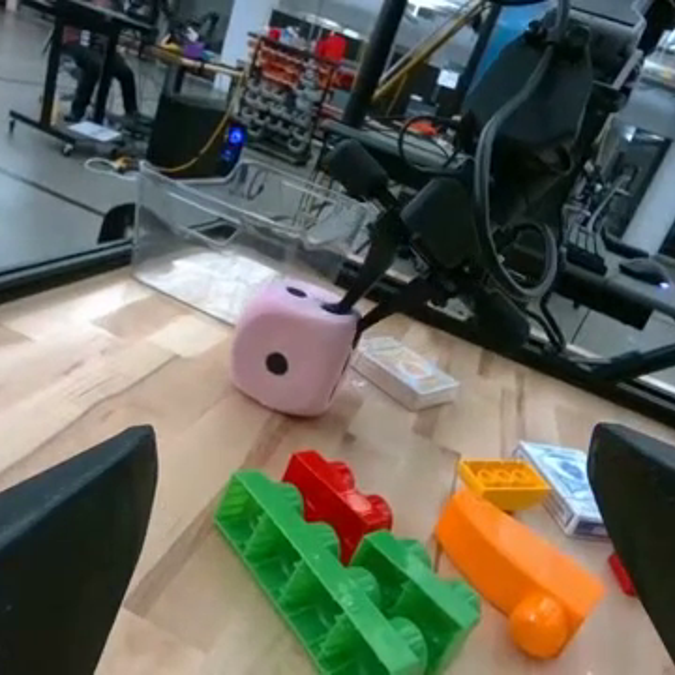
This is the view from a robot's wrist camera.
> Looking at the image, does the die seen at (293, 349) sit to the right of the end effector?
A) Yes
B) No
B) No
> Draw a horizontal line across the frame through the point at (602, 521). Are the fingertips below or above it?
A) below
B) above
B) above
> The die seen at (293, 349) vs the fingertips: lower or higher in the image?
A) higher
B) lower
A) higher
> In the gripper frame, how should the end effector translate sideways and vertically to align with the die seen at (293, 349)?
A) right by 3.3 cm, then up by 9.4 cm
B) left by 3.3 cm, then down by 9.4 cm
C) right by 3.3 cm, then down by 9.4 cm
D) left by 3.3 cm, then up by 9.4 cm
B) left by 3.3 cm, then down by 9.4 cm
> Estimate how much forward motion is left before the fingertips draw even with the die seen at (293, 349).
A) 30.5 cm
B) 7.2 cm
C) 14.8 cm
A) 30.5 cm
